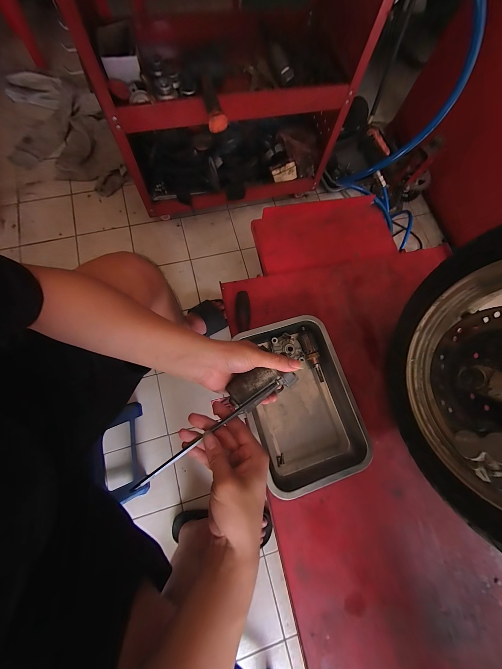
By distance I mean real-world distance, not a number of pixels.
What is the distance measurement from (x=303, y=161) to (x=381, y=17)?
1.280 ft

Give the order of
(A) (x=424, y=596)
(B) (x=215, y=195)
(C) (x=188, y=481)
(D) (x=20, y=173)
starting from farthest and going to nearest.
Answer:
(D) (x=20, y=173) > (B) (x=215, y=195) > (C) (x=188, y=481) > (A) (x=424, y=596)

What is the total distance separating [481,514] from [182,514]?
0.70 meters

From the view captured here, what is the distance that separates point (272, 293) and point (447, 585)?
2.130 feet

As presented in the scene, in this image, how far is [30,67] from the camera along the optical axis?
115.4cm

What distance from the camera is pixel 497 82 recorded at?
0.74 m

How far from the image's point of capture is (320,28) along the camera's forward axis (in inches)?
30.04

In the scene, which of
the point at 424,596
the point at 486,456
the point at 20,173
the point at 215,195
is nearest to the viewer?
the point at 486,456

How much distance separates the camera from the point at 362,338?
58.3cm

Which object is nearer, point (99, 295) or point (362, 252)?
point (99, 295)

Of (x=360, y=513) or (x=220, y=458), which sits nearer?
(x=220, y=458)

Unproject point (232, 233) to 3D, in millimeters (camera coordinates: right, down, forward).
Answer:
(-77, -412, 999)

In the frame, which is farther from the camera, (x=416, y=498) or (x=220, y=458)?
(x=416, y=498)

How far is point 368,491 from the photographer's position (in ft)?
1.55

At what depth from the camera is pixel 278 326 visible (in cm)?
50.6

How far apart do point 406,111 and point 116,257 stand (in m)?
1.42

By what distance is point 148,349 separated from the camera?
31.0 centimetres

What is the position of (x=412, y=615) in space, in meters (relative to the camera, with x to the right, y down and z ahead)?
(0.287, 0.498, 0.434)

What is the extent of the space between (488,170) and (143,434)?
4.899 feet

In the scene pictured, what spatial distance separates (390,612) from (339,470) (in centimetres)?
26.0

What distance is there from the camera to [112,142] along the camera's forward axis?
1084 millimetres

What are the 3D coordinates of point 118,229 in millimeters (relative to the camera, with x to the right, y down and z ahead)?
(-526, -416, 969)

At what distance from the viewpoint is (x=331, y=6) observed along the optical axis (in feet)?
2.31
